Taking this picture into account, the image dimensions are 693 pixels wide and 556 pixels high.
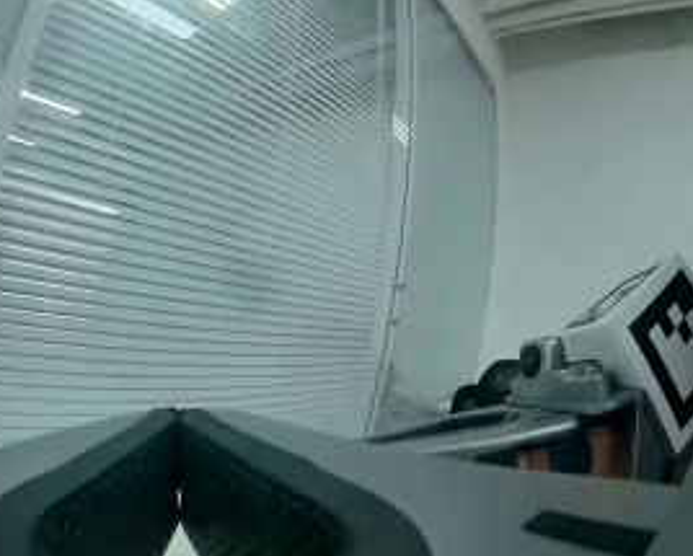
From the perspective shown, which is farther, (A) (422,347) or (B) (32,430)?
(A) (422,347)

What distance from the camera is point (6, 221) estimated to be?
0.337 metres

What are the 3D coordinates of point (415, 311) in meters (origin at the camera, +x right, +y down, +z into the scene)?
(0.207, 0.101, 1.265)

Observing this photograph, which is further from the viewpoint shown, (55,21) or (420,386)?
(420,386)

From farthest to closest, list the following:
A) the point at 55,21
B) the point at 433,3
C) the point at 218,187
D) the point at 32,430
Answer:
the point at 433,3 → the point at 218,187 → the point at 32,430 → the point at 55,21

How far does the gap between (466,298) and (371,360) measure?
2.375ft

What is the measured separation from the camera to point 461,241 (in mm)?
1565

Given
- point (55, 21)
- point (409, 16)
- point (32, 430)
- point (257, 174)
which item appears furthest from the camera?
point (409, 16)

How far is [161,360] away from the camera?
0.557 metres

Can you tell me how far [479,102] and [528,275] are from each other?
2.618ft

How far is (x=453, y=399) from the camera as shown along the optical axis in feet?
4.450

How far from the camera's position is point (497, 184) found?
1.989m

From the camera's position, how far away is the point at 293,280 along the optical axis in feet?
2.597

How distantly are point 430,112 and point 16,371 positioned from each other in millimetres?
1320

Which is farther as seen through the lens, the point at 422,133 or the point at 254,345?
the point at 422,133

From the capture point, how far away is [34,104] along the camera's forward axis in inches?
13.48

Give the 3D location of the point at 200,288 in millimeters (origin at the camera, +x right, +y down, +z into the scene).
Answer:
(-229, 21, 603)

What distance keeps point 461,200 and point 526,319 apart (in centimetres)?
70.7

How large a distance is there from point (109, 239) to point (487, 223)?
169.6cm

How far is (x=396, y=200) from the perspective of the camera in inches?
44.15

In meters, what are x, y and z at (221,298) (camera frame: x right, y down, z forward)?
(-0.205, 0.038, 0.640)

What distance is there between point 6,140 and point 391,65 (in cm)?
103.7

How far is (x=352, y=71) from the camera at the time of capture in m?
0.918
